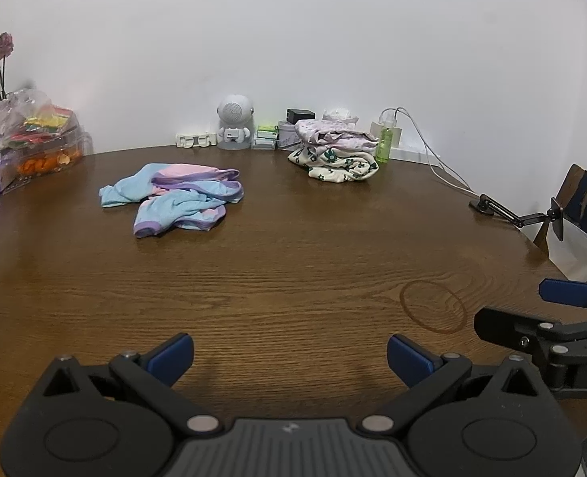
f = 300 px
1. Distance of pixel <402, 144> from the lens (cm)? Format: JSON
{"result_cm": 76.0}
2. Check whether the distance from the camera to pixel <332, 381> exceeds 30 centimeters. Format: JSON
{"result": false}
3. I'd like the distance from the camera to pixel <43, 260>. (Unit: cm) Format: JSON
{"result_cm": 27.9}
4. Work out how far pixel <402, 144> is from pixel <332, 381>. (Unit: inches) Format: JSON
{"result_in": 28.5}
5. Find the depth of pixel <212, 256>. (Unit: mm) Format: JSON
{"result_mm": 315}
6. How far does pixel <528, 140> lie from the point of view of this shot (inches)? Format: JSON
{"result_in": 30.8}
